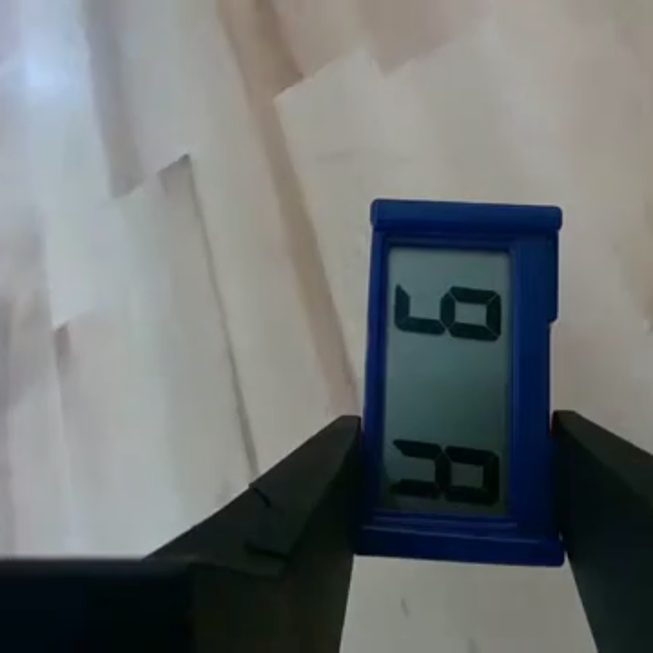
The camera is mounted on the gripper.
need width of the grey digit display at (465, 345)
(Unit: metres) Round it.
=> Best guess: 0.03 metres.
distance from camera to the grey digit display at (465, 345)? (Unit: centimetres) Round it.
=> The grey digit display at (465, 345) sits about 10 centimetres away.
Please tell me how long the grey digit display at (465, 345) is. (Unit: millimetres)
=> Probably 59 millimetres.
